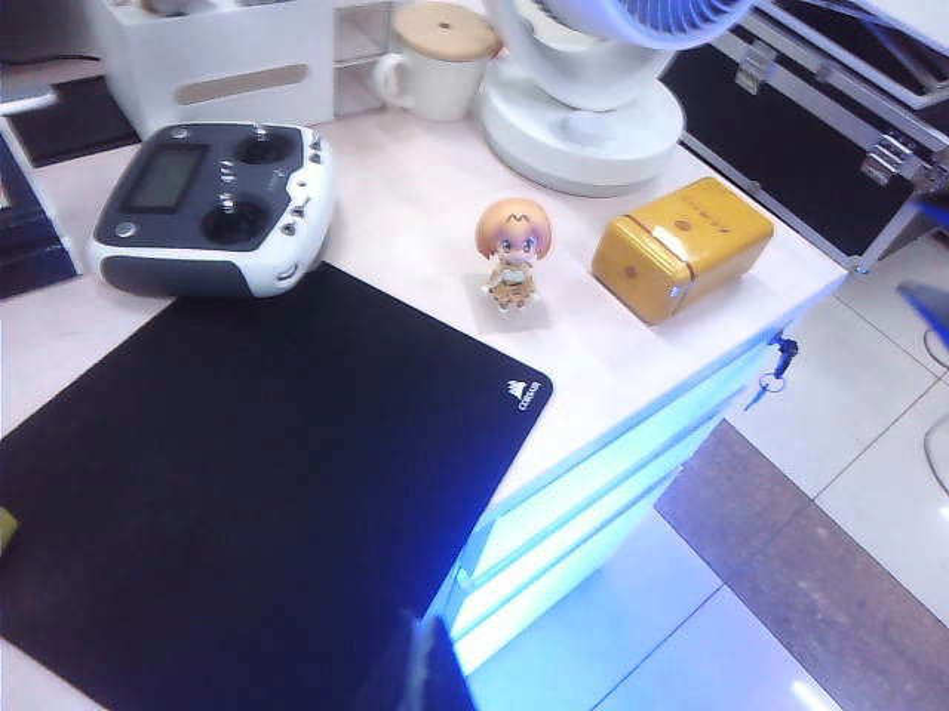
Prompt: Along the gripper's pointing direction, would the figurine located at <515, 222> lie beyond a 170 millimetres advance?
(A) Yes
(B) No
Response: A

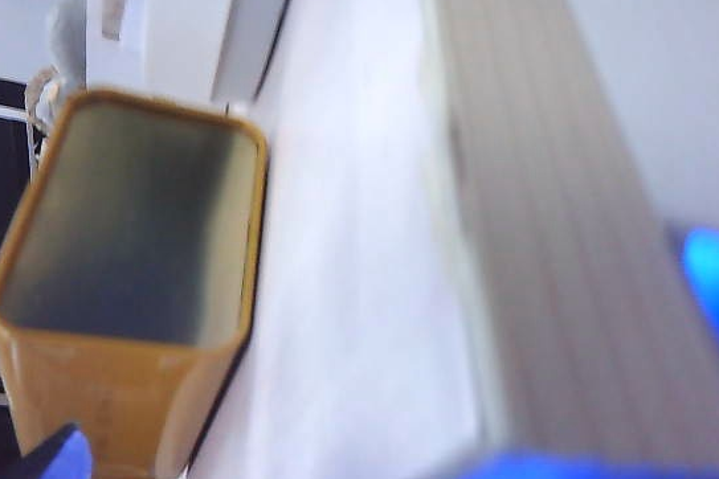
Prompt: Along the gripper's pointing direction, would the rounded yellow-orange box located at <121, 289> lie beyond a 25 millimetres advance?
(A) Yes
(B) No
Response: A

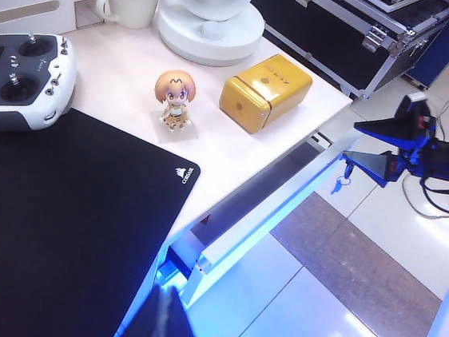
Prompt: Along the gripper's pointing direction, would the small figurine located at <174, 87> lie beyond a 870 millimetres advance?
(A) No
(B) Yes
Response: A

